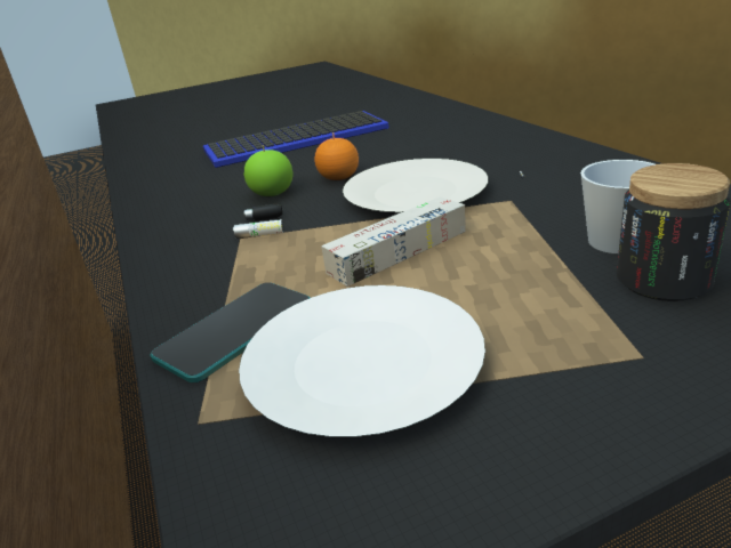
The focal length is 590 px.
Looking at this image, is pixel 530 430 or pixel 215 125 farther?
pixel 215 125

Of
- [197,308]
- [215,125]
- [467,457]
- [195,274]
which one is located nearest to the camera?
[467,457]

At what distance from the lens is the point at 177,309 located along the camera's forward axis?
65.2 centimetres

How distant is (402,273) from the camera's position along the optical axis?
0.665 metres

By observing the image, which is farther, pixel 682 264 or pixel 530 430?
pixel 682 264

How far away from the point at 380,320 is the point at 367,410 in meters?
0.132

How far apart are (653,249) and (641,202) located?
0.044 m

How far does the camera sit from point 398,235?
26.45 inches

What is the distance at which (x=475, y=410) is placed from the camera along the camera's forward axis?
46.2 cm

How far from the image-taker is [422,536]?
0.369 meters

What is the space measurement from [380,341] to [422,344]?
0.127ft

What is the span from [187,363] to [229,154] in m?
0.647

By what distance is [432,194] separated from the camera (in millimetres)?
850

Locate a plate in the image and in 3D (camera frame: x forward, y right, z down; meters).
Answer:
(414, 184), at (0.894, 0.074, -0.136)

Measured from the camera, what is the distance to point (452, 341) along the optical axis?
20.59 inches

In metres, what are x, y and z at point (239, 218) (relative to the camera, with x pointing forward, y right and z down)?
(0.867, -0.186, -0.082)

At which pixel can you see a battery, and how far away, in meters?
(258, 228), 0.789 meters

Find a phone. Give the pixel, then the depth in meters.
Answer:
[224, 332], 0.584 meters

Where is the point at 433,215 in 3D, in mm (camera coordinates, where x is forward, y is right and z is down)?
(704, 81, -70)

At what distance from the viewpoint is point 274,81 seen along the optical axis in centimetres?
181.4

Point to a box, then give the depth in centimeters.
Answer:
(393, 240), 67.0 centimeters
